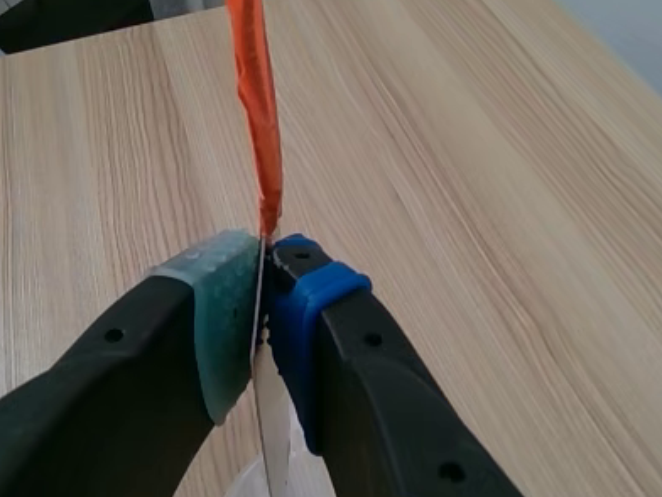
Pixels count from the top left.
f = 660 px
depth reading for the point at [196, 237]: 49.3cm
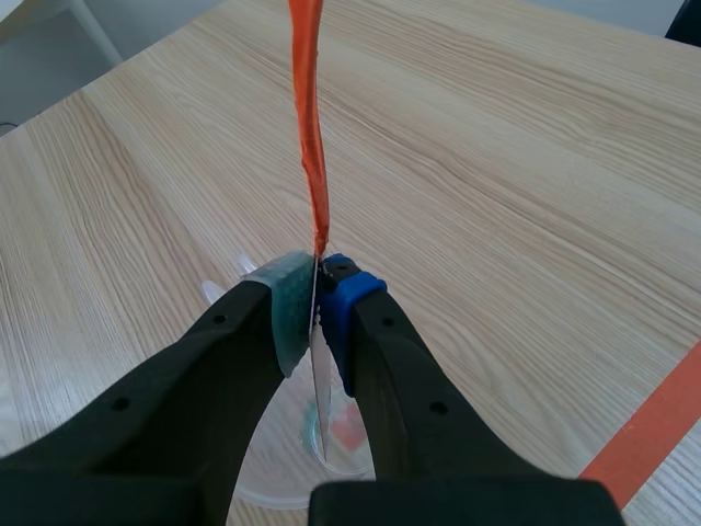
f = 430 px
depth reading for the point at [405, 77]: 40.3cm
